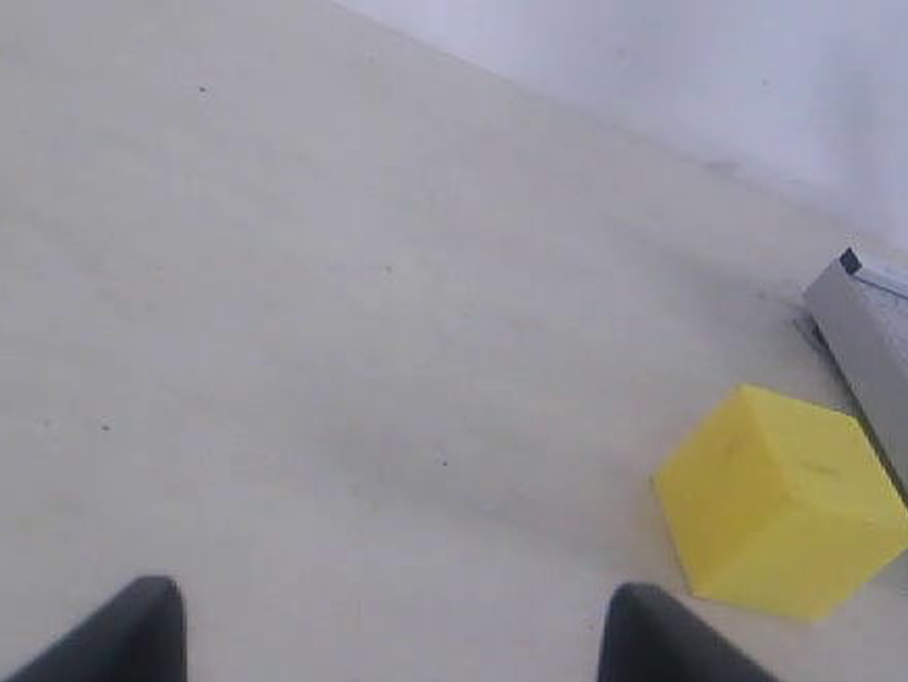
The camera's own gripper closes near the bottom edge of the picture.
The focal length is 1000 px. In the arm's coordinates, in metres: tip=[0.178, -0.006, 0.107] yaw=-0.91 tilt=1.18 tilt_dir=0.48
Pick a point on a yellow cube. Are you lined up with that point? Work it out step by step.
Yellow cube: pixel (784, 512)
Spot straight below the gripper: below the image
Error right in the image: about 0.194 m
Error up in the image: about 0.161 m
Image right, in the arm's axes = (cos(yaw), sin(yaw)) = (cos(-0.91), sin(-0.91)) = (0.614, -0.790)
Image up, in the arm's axes = (-sin(yaw), cos(yaw)) = (0.790, 0.614)
Move = error right * image right + error up * image up = 0.194 * (0.614, -0.790) + 0.161 * (0.790, 0.614) = (0.246, -0.054) m
Target = tip + move = (0.178, -0.006) + (0.246, -0.054) = (0.424, -0.060) m
Distance to move = sqrt(0.246^2 + (-0.054)^2) = 0.252 m
Lined up (within 0.02 m)? 0.252 >= 0.02, so no
